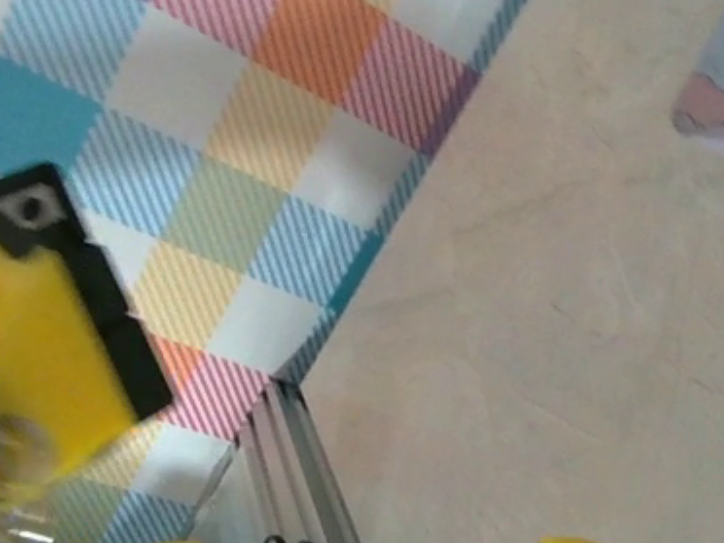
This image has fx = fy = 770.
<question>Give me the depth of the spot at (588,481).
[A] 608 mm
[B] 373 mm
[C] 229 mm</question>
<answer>B</answer>
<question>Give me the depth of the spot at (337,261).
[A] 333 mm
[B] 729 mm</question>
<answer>B</answer>
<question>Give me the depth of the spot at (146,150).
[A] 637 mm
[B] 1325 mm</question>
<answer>A</answer>
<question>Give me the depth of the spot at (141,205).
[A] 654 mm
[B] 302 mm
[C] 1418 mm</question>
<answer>A</answer>
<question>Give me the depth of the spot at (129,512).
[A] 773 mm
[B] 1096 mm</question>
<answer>A</answer>
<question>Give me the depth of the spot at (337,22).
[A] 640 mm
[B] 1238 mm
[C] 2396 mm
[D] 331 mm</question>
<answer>A</answer>
